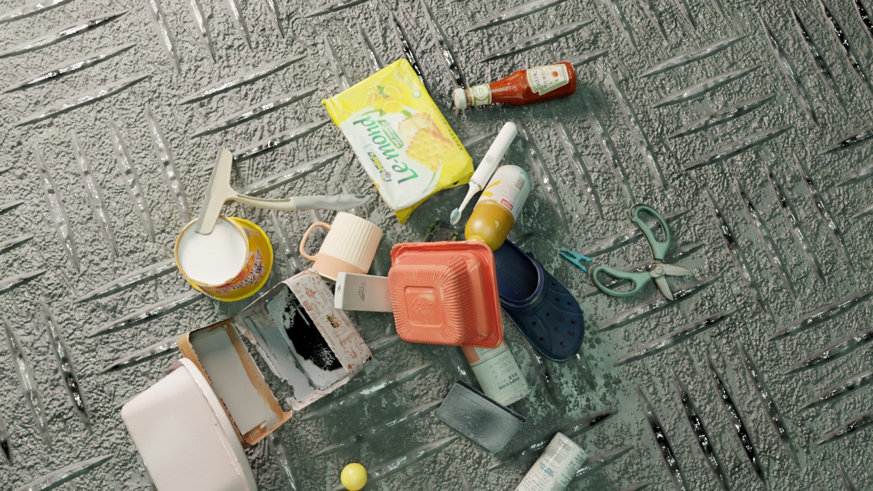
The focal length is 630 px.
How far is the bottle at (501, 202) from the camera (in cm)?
98.4
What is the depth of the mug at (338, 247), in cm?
98.5
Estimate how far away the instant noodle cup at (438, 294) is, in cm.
92.5
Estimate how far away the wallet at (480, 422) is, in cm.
96.1
